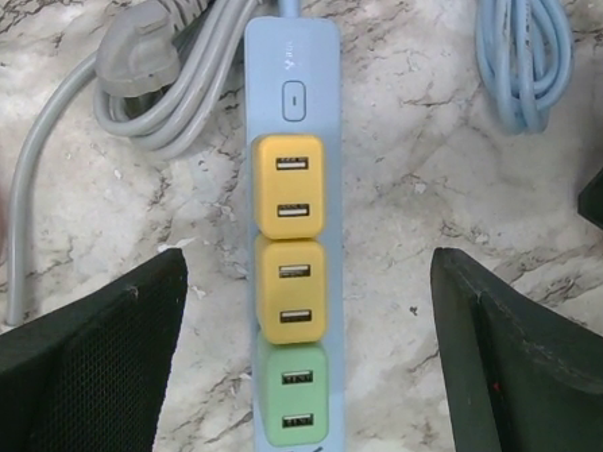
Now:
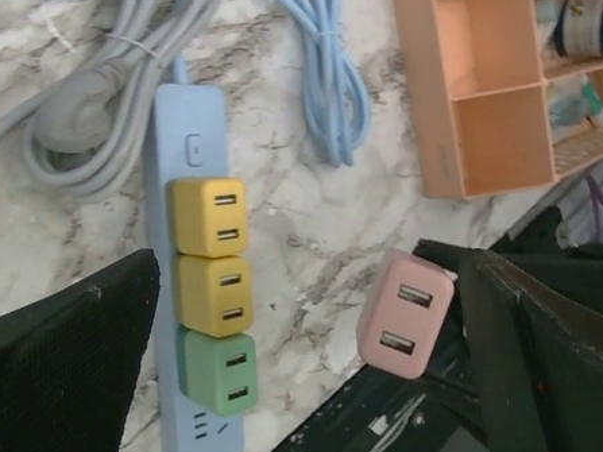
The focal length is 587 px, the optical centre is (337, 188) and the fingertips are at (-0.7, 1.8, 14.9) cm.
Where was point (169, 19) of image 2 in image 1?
out of view
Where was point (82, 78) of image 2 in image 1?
[140, 8]
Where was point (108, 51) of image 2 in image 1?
out of view
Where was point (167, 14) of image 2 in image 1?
out of view
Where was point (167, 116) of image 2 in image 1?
[260, 57]
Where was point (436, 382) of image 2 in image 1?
out of view
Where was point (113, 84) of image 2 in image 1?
[177, 14]
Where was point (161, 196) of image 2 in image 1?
[247, 156]
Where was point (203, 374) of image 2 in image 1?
[264, 387]
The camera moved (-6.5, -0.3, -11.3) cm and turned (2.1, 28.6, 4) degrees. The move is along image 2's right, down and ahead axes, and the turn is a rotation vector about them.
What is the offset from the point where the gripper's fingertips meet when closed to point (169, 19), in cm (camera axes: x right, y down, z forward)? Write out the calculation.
Same point in image 1: out of view, so can't triangulate
Depth ~ 33.2 cm
Right of the camera = (x - centre x) * depth / focal length = (169 - 337) * 33.2 / 587 = -9.5 cm
Down from the camera = (y - centre y) * depth / focal length = (19 - 188) * 33.2 / 587 = -9.6 cm
From the fingertips = (right, down, depth) - fingertips = (-9.5, -9.6, 33.2) - (-0.7, 1.8, 14.9) = (-8.8, -11.4, 18.3) cm
Is that point where the fingertips would close? no
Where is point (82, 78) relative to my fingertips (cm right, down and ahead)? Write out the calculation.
Same point in image 1: (140, 8)
Lens distortion: small
With the camera's turn undone = (140, 8) rotated by (-2.1, -28.6, -4) degrees = (-309, -2)
Parallax in x = -309 - 82 = -391 px
Pixels from centre = -309 - 337 = -646 px
Depth = (focal length * move right - pixels from centre * move ahead) / parallax = (587 * (-6.5) - (-646) * (-11.3)) / (-391) = (-3815.5 - 7299.8) / (-391) = -11115.3 / (-391) = 28.4 cm
Right of the camera = (x - centre x) * depth / focal length = (82 - 337) * 28.4 / 587 = -12.3 cm
Down from the camera = (y - centre y) * depth / focal length = (78 - 188) * 28.4 / 587 = -5.3 cm
From the fingertips = (right, down, depth) - fingertips = (-12.3, -5.3, 28.4) - (-0.7, 1.8, 14.9) = (-11.6, -7.1, 13.5) cm
Is that point where the fingertips would close? no
